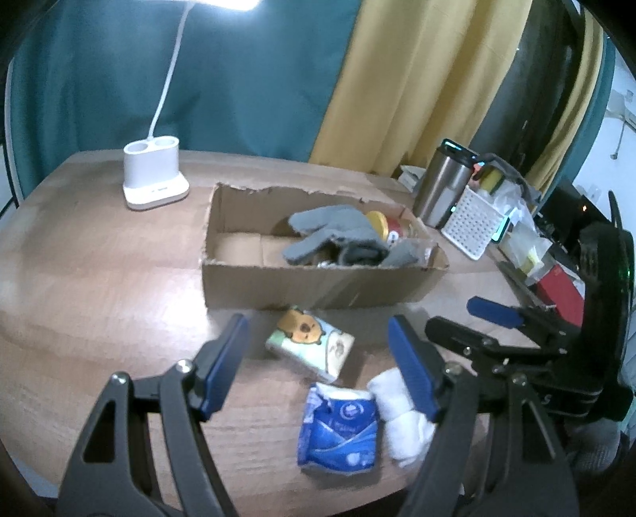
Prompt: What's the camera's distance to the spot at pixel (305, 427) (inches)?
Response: 5.5 inches.

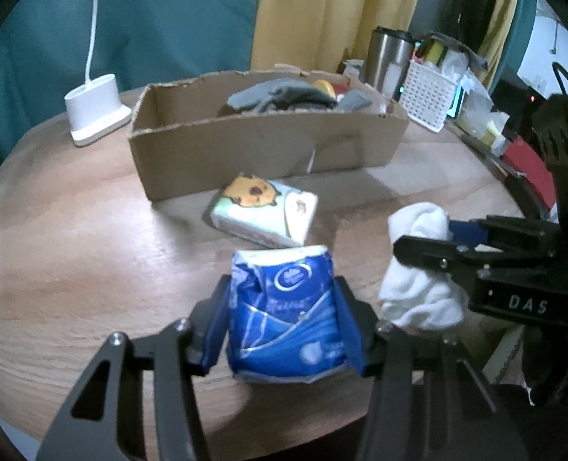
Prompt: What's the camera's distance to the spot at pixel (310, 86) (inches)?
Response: 6.3 inches.

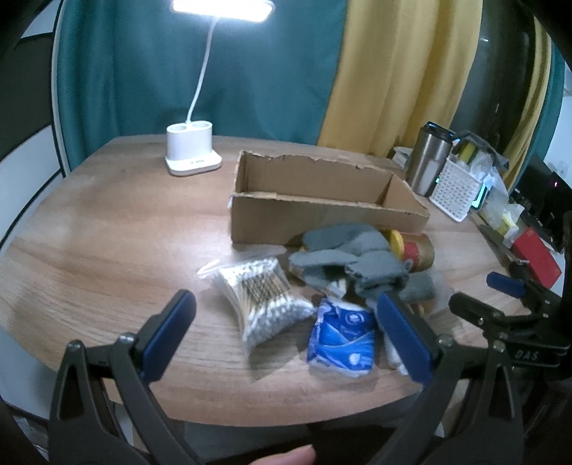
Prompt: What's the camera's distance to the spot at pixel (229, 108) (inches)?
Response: 18.8 inches.

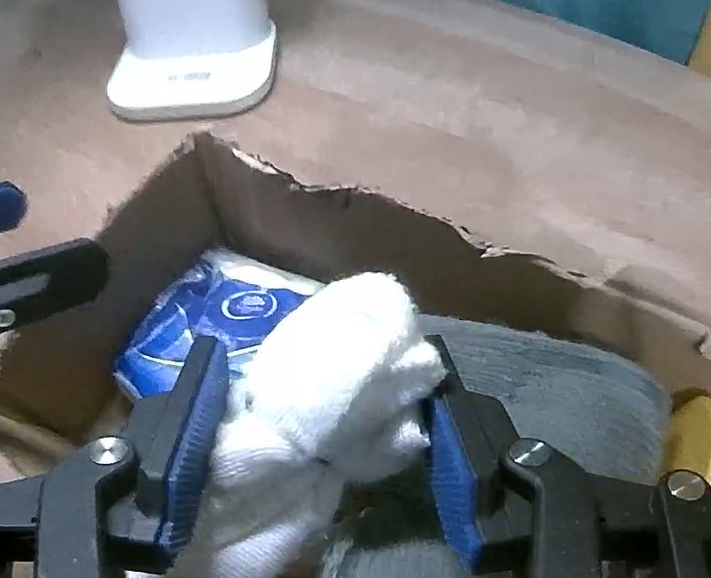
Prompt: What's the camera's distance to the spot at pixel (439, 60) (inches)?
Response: 12.5 inches.

